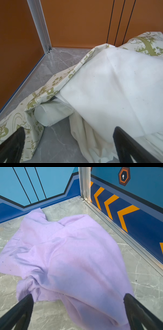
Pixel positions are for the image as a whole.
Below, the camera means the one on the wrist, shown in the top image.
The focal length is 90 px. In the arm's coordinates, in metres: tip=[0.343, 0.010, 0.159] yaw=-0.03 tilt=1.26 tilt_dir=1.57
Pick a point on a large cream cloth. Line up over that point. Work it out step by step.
Large cream cloth: pixel (41, 97)
Where the gripper would land: (75, 156)
Error right in the picture ≈ -0.058 m
Error up in the picture ≈ 0.075 m
Picture right, in the arm's axes = (cos(yaw), sin(yaw)) = (cos(-0.03), sin(-0.03)) = (1.000, -0.030)
Picture up, in the arm's axes = (-sin(yaw), cos(yaw)) = (0.030, 1.000)
Move = error right * picture right + error up * picture up = -0.058 * (1.000, -0.030) + 0.075 * (0.030, 1.000) = (-0.056, 0.077) m
Target = tip + move = (0.343, 0.010) + (-0.056, 0.077) = (0.287, 0.087) m
Length of the move = sqrt((-0.056)^2 + 0.077^2) = 0.095 m
Lined up to begin with (within 0.02 m)? 0.095 >= 0.02, so no
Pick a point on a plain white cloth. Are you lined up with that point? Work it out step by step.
Plain white cloth: pixel (126, 84)
Where the gripper would land: (75, 156)
Error right in the picture ≈ 0.085 m
Error up in the picture ≈ 0.061 m
Picture right, in the arm's axes = (cos(yaw), sin(yaw)) = (cos(-0.03), sin(-0.03)) = (1.000, -0.030)
Picture up, in the arm's axes = (-sin(yaw), cos(yaw)) = (0.030, 1.000)
Move = error right * picture right + error up * picture up = 0.085 * (1.000, -0.030) + 0.061 * (0.030, 1.000) = (0.087, 0.058) m
Target = tip + move = (0.343, 0.010) + (0.087, 0.058) = (0.430, 0.068) m
Length of the move = sqrt(0.087^2 + 0.058^2) = 0.105 m
Lined up (within 0.02 m)? 0.105 >= 0.02, so no
